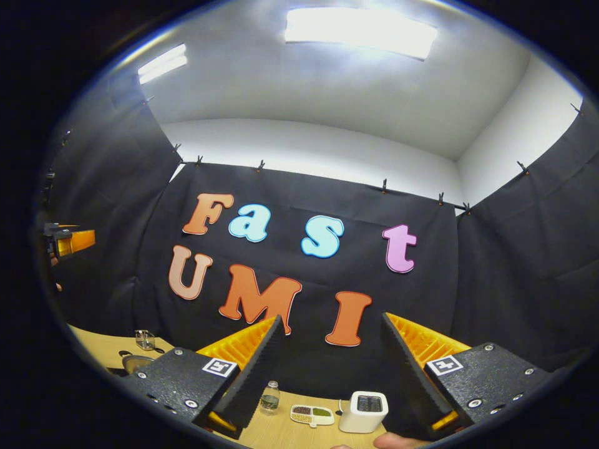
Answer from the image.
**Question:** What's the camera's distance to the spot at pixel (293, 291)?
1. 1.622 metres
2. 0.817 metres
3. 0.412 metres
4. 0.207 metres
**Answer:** 2

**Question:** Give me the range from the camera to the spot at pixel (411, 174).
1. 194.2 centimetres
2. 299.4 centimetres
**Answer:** 1

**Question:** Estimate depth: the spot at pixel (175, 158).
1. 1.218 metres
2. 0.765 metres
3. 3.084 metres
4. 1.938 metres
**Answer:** 1

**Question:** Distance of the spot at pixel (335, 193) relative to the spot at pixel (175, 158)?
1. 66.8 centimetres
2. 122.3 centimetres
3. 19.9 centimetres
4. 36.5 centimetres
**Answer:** 2

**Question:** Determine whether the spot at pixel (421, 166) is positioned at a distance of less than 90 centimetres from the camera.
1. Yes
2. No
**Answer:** 2

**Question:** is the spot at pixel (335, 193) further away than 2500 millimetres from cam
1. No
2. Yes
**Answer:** 1

